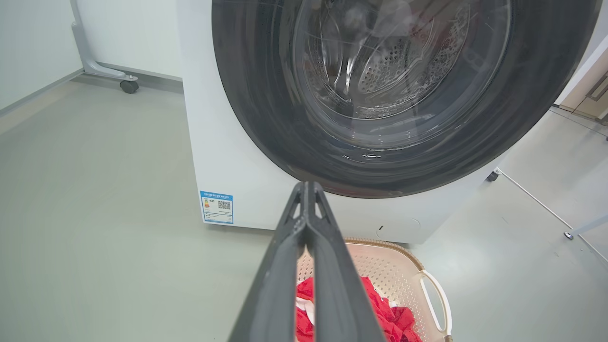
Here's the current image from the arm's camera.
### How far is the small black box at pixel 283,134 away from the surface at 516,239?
Not in frame.

### Give the pixel coordinates of the basket.
403,266

### distance from camera to the surface at 120,26?
Approximately 835 millimetres.

